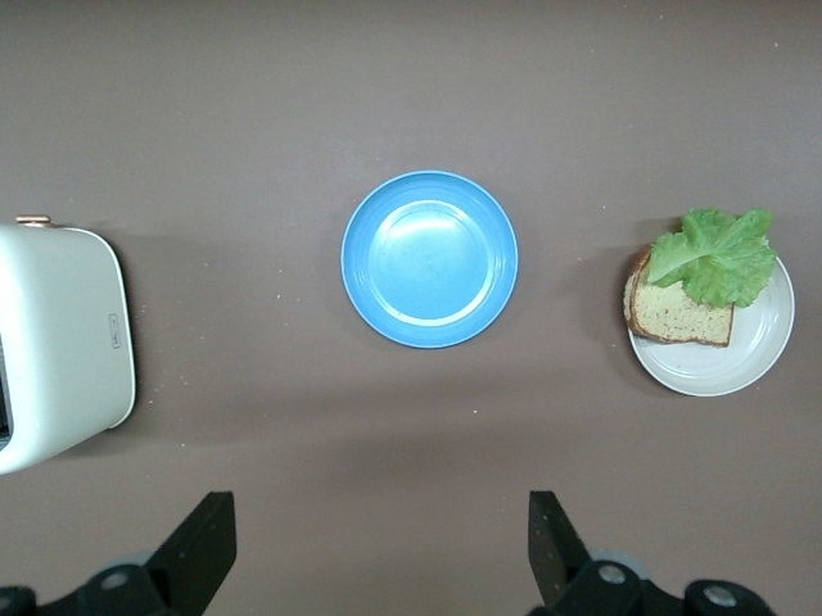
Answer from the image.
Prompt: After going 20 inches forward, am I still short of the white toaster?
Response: no

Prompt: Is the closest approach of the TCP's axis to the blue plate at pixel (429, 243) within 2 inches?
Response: no

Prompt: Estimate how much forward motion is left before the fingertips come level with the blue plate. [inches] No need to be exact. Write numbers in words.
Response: seventeen inches

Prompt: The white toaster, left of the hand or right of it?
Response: left

